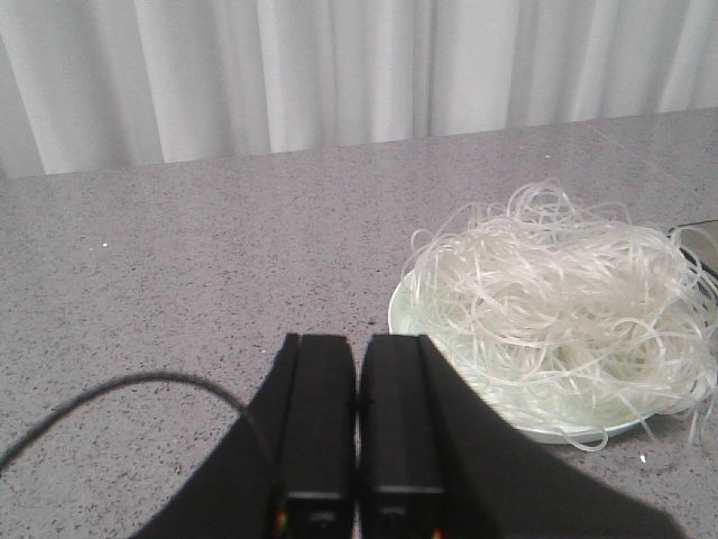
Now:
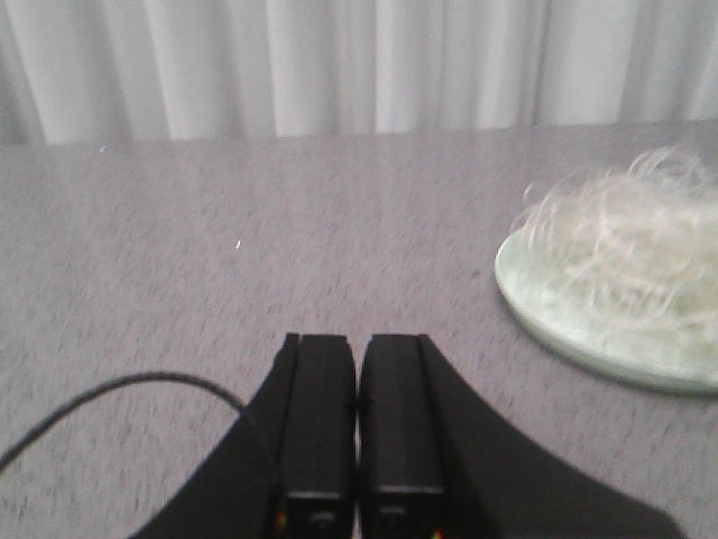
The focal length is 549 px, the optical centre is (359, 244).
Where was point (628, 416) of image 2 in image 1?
hidden
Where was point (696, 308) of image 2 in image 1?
[566, 359]
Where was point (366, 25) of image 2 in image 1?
[250, 43]
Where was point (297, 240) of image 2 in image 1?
[188, 295]
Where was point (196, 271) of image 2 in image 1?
[77, 345]
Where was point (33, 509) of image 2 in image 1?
out of view
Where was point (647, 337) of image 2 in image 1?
[525, 390]
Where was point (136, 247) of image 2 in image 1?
[8, 320]
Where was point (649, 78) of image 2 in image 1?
[532, 83]
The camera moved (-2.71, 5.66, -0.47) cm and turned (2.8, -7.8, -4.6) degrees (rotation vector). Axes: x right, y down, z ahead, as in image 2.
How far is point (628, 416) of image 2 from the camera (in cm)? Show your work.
Match in image 1: hidden, so can't triangulate
Depth ≈ 27.9 cm
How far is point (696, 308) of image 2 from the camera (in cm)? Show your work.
Match in image 1: (566, 359)
Lens distortion: small
Without the rotation = (566, 359) rotated by (-2.8, 7.8, 4.6) degrees = (648, 416)
Parallax in y = 416 − 308 = 108 px
Pixels from centre = 416 − 244 = 172 px
Depth = (focal length × move down − pixels from centre × move ahead) / parallax = (549 × 5.66 − 172 × (-0.47)) / 108 = (3107.34 − (-80.84)) / 108 = 3188.18 / 108 = 29.5 cm
